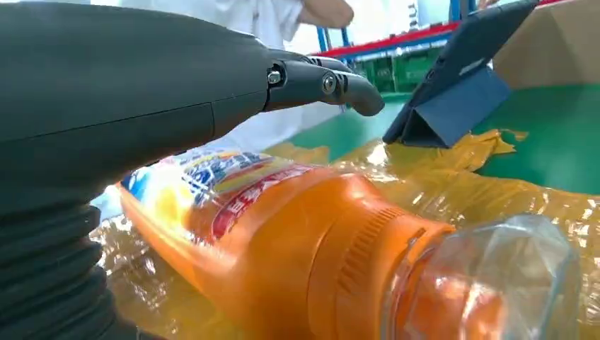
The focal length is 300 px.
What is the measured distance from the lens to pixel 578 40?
0.413m

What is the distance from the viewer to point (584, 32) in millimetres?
408

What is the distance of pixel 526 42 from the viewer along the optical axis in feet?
1.430
